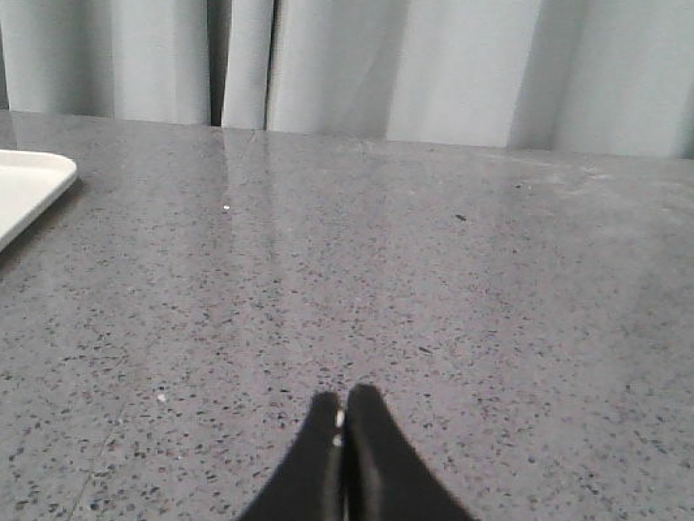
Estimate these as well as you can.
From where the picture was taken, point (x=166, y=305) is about 312 mm away.
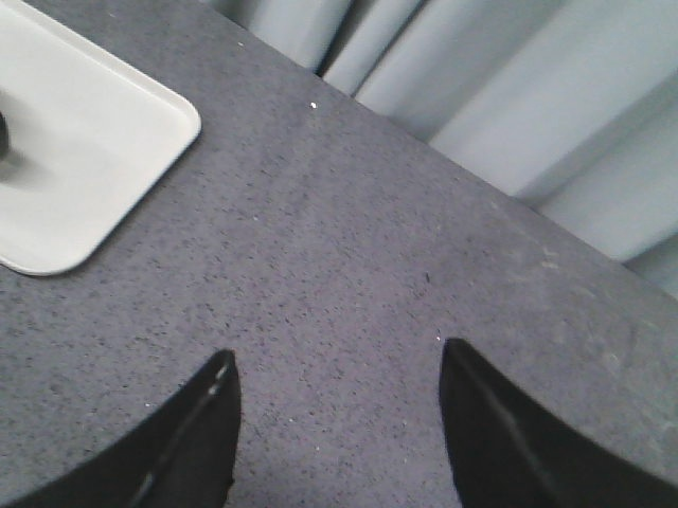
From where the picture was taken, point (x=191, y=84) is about 520 mm away.
